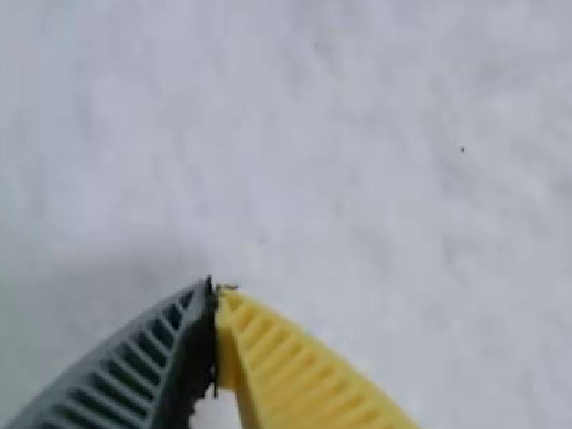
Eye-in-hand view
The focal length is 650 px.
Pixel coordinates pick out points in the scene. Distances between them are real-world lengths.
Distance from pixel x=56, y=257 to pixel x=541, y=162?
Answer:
about 102mm
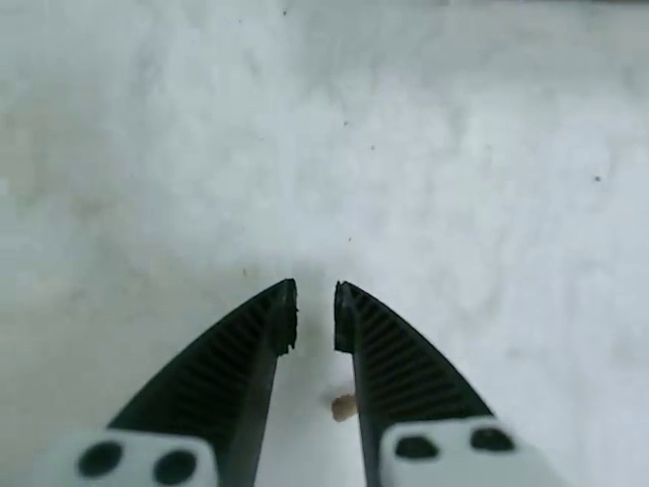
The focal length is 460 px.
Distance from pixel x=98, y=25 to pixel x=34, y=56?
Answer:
about 24mm
